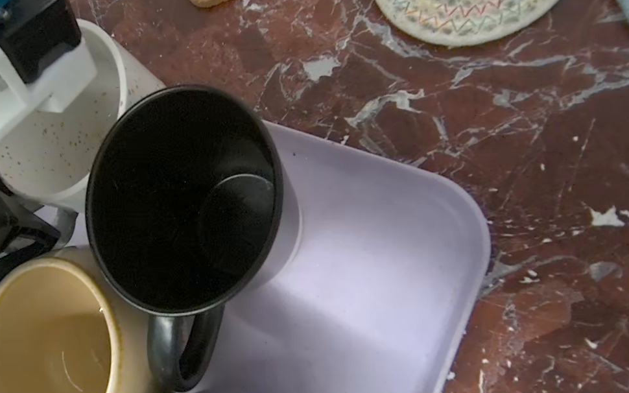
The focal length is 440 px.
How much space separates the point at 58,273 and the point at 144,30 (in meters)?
0.189

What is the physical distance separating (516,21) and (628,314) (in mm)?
140

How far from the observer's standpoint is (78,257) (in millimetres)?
194

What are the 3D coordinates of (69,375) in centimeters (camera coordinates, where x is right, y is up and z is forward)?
(-13.9, -9.7, 22.4)

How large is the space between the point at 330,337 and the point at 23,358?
0.552ft

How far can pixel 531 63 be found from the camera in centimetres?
26.7

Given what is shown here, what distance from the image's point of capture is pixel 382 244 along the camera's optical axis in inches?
10.12

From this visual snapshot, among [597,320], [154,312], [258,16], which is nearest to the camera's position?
[154,312]

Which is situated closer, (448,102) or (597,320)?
(597,320)

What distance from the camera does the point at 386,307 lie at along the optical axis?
0.251m

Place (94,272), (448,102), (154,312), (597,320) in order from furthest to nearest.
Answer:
1. (448,102)
2. (597,320)
3. (94,272)
4. (154,312)

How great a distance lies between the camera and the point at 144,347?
193 millimetres

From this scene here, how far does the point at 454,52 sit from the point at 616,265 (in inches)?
4.84

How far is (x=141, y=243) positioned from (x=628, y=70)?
247 millimetres

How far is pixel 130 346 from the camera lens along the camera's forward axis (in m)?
0.184

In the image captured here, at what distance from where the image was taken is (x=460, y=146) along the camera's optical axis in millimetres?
264

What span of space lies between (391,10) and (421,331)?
16.7 centimetres

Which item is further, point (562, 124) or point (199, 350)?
point (562, 124)

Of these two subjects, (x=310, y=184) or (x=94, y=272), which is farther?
(x=310, y=184)

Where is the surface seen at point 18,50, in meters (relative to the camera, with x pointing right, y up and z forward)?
(-0.103, 0.049, 0.134)

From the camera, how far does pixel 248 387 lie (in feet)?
0.829

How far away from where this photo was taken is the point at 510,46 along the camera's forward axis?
27.0cm

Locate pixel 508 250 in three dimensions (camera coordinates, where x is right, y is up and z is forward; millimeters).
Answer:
(90, -25, 253)
